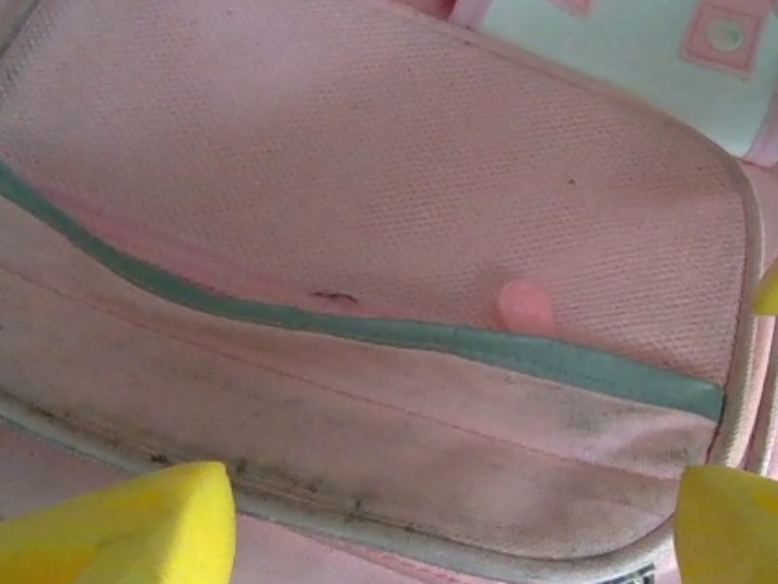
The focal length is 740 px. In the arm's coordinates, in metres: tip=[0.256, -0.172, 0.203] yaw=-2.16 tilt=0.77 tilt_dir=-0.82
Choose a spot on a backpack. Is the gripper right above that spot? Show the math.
Backpack: at (351, 152)
Going straight down, the gripper lands at: (378, 476)
Gap right in the image ~ -0.007 m
Gap up in the image ~ 0.086 m
Image right, in the arm's axes = (cos(yaw), sin(yaw)) = (cos(-2.16), sin(-2.16)) = (-0.556, -0.831)
Image up, in the arm's axes = (-sin(yaw), cos(yaw)) = (0.831, -0.556)
Move = gap right * image right + gap up * image up = -0.007 * (-0.556, -0.831) + 0.086 * (0.831, -0.556) = (0.075, -0.042) m
New position = tip + move = (0.256, -0.172) + (0.075, -0.042) = (0.331, -0.214) m
Length of the move = sqrt(0.075**2 + (-0.042)**2) = 0.086 m
Lined up (within 0.02 m)? 0.086 >= 0.02, so no
